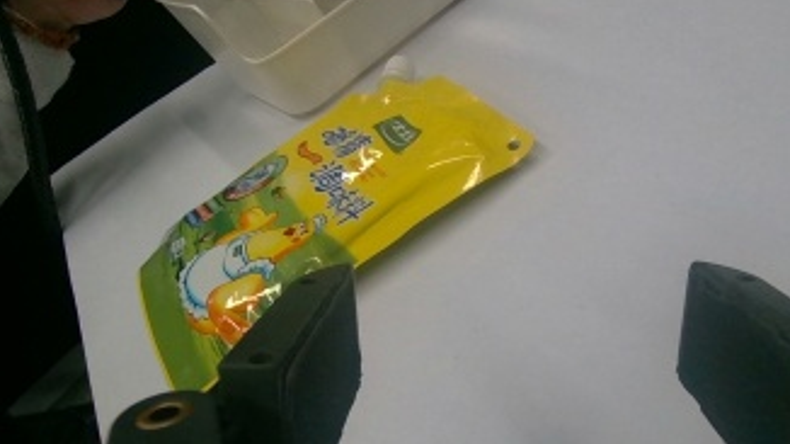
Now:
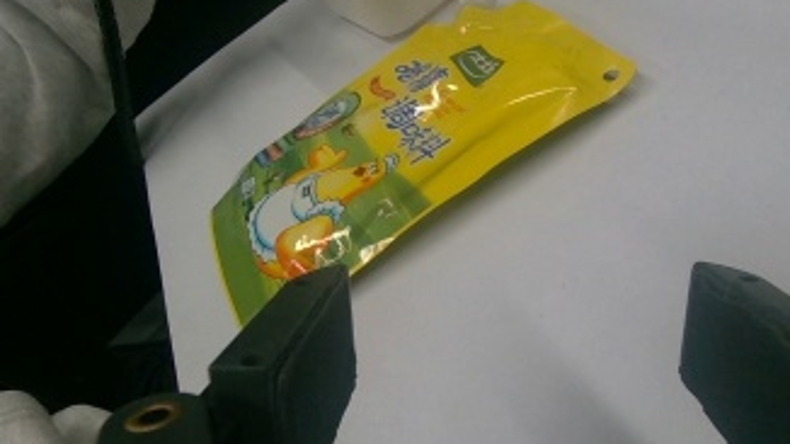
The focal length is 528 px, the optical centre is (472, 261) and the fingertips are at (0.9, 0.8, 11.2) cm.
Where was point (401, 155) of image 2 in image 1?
[329, 216]
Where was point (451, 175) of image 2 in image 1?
[375, 235]
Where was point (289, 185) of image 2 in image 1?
[220, 245]
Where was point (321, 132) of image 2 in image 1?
[250, 194]
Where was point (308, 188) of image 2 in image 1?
[240, 247]
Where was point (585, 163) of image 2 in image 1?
[493, 222]
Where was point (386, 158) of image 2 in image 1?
[314, 219]
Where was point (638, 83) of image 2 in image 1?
[537, 151]
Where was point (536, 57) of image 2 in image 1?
[449, 127]
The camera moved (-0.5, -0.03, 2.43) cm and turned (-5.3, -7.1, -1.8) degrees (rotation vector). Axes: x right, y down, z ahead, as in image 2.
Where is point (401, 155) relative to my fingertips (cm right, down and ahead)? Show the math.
Match in image 1: (329, 216)
Lens distortion: small, but the point shifts too little to triangulate reliably
Depth by eye ≈ 23.7 cm
Right of the camera = (x − centre x) × depth / focal length = (401 − 472) × 23.7 / 528 = -3.2 cm
Down from the camera = (y − centre y) × depth / focal length = (155 − 261) × 23.7 / 528 = -4.8 cm
Offset = (right, down, depth) − fingertips = (-3.2, -4.8, 23.7) − (0.9, 0.8, 11.2) = (-4.1, -5.6, 12.5) cm
If I closed now, would that point be between the fingertips? no
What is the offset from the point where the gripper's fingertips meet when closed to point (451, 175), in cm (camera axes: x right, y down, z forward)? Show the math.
Match in image 1: (375, 235)
Lens distortion: small
Without the rotation = (375, 235) rotated by (5.3, 7.1, 1.8) degrees = (443, 184)
Shift in y = 184 − 175 = 9 px, too small to triangulate
Depth by eye ≈ 21.9 cm
Right of the camera = (x − centre x) × depth / focal length = (451 − 472) × 21.9 / 528 = -0.9 cm
Down from the camera = (y − centre y) × depth / focal length = (175 − 261) × 21.9 / 528 = -3.6 cm
Offset = (right, down, depth) − fingertips = (-0.9, -3.6, 21.9) − (0.9, 0.8, 11.2) = (-1.8, -4.4, 10.7) cm
If I closed now, would that point be between the fingertips? no
